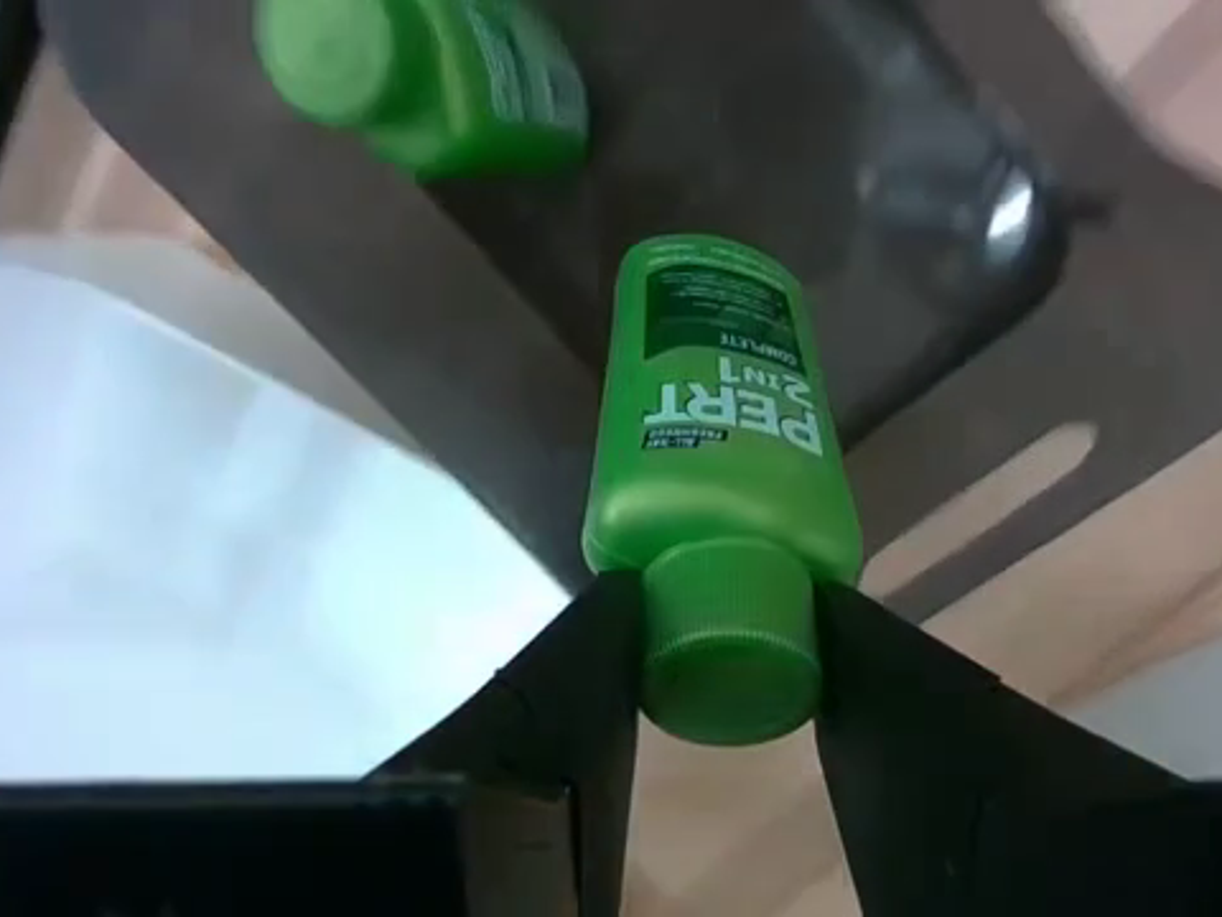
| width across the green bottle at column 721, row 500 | 3.6cm. |
